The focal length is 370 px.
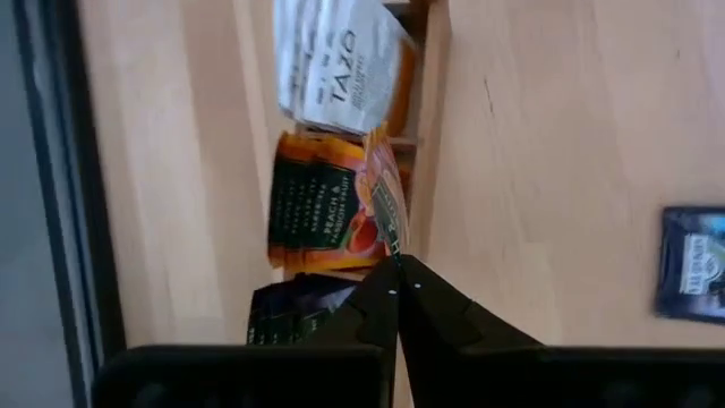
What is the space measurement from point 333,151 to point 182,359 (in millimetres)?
150

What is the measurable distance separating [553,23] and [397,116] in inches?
4.32

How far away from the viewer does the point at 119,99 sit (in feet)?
0.986

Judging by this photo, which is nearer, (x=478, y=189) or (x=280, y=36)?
(x=280, y=36)

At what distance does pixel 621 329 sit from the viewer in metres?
0.211

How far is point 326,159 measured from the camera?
0.177 metres

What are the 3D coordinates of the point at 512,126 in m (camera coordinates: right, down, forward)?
(0.090, -0.050, 0.225)

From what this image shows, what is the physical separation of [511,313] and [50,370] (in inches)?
14.91

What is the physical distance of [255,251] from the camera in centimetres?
27.0

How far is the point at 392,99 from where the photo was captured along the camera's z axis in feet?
0.688

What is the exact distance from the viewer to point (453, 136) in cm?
23.4

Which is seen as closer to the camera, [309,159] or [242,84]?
[309,159]

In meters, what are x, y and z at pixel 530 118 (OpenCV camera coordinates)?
(0.100, -0.054, 0.222)

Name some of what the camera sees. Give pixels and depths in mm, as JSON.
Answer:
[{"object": "white sachet", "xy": [339, 62], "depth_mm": 172}]

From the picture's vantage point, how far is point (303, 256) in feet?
0.590

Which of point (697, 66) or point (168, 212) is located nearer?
point (697, 66)

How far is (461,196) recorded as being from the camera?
23.3 centimetres

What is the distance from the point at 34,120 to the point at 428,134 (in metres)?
0.336
